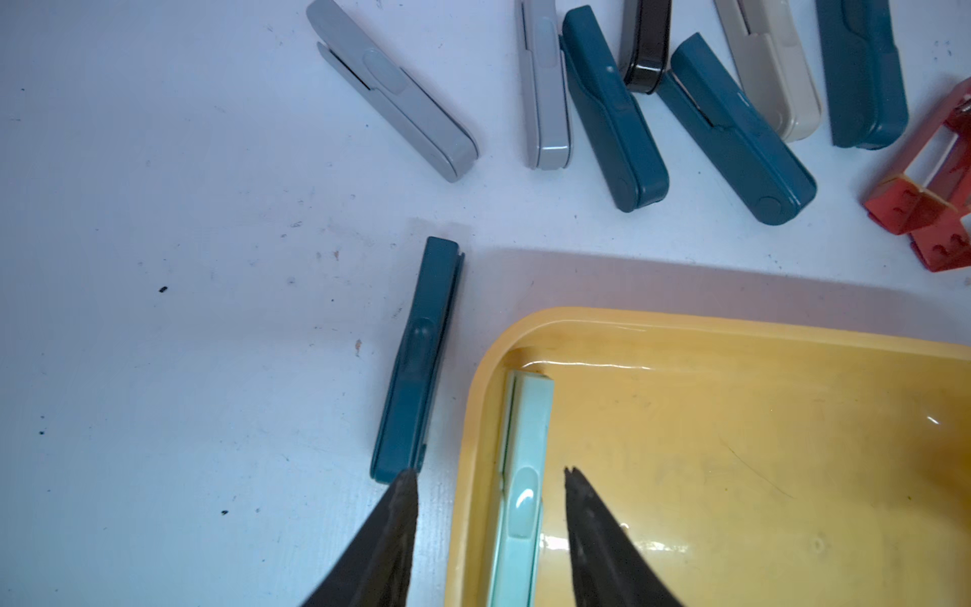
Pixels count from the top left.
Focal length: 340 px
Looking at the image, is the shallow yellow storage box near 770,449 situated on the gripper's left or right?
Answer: right
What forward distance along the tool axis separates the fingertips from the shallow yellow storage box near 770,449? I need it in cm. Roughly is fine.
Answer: approximately 10 cm
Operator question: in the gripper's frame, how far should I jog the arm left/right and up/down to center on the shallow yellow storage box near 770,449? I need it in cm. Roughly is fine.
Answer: 19 cm right, 10 cm down
